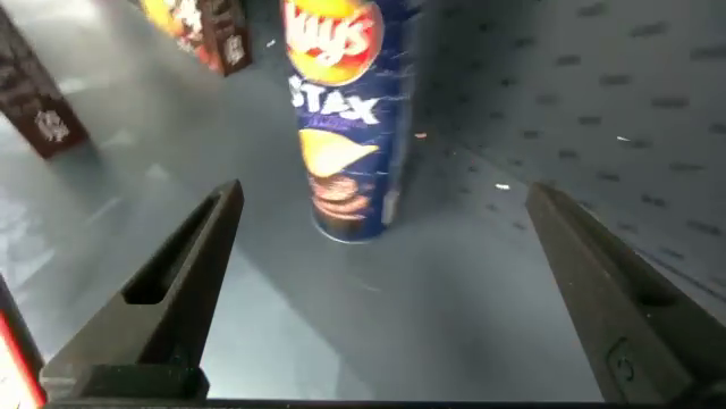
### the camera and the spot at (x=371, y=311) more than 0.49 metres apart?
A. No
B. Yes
A. No

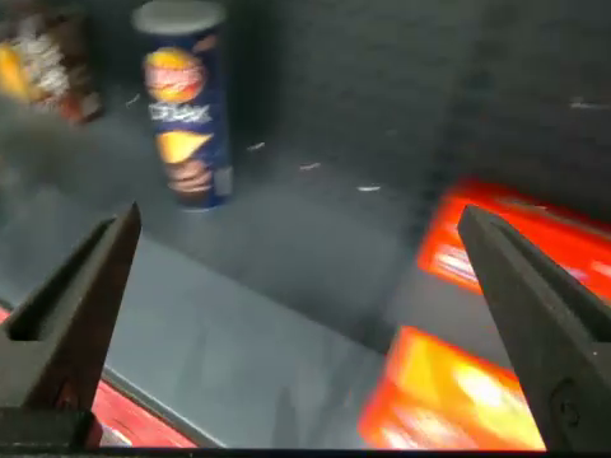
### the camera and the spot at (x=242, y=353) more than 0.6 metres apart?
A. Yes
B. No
B. No

